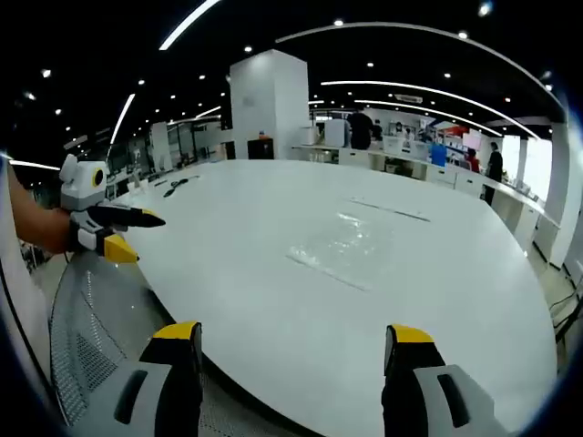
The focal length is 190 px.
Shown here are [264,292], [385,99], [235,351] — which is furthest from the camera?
[385,99]

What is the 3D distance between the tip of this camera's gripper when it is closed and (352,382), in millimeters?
125

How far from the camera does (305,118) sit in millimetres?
3023

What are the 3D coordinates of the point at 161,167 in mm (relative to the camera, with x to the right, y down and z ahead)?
(-4062, -2048, 4709)

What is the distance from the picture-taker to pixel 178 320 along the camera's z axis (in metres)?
0.233

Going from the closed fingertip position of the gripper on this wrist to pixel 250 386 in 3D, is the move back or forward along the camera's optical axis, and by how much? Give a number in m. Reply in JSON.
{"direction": "forward", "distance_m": 0.031}

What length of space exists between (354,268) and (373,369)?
0.187m

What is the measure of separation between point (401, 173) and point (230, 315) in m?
5.040

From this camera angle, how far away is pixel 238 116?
2943 millimetres

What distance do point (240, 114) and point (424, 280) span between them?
3.662 meters

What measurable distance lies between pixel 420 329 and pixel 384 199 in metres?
0.505

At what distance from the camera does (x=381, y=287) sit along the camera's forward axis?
0.923 ft

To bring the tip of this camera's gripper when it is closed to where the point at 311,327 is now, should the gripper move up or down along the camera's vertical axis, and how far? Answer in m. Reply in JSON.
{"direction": "down", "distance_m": 0.067}

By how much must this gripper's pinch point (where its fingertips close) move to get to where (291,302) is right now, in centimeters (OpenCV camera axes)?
(-1.2, 4.6, 14.2)

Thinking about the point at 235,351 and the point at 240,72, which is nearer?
the point at 235,351

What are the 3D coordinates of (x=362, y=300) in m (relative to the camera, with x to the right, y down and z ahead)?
(0.104, 0.100, 0.262)

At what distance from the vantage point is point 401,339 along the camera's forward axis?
2.98 inches

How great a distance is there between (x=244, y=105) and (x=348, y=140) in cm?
192.4

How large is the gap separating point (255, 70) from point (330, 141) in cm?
188.7

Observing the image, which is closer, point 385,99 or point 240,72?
point 240,72

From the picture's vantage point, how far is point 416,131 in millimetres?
4554

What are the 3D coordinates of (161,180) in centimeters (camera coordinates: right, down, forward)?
(-104.7, -42.6, 123.8)

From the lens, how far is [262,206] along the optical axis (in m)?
0.593

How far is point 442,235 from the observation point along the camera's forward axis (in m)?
0.400

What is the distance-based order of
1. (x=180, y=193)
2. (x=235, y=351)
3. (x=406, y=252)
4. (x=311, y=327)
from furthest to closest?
(x=180, y=193) > (x=406, y=252) > (x=311, y=327) > (x=235, y=351)

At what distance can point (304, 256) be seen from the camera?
1.198ft
